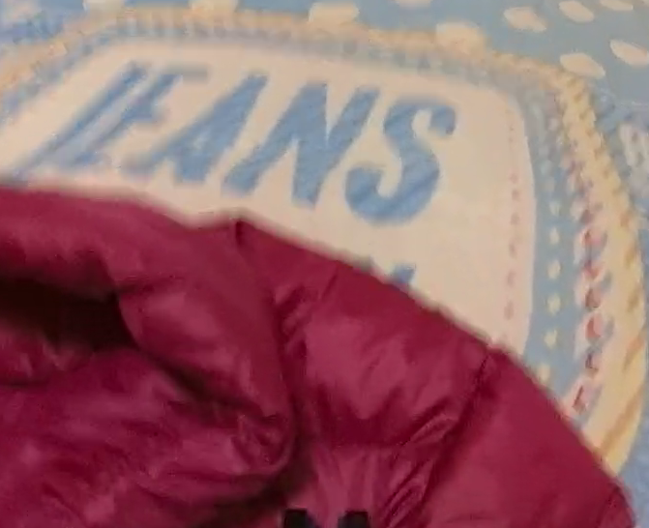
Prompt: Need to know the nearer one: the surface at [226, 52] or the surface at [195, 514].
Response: the surface at [195, 514]

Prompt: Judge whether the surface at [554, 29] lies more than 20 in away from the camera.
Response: no

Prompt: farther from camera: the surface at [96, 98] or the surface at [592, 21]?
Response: the surface at [592, 21]

